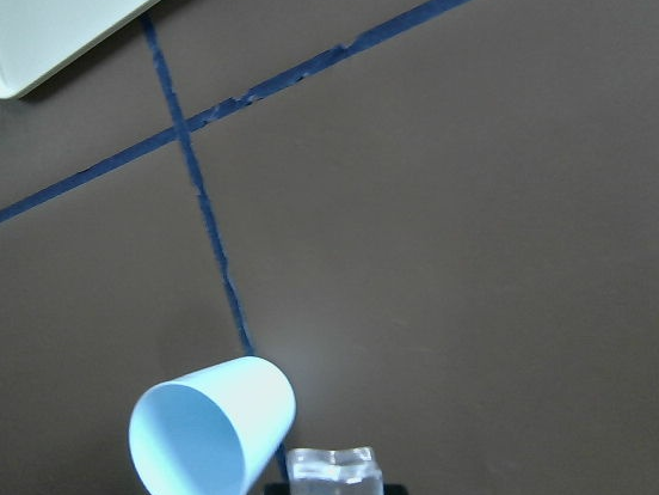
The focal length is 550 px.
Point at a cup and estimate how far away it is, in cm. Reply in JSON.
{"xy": [208, 429], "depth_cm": 35.7}
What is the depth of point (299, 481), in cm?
14.1
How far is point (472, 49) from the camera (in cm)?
30.1
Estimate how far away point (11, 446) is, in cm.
48.5
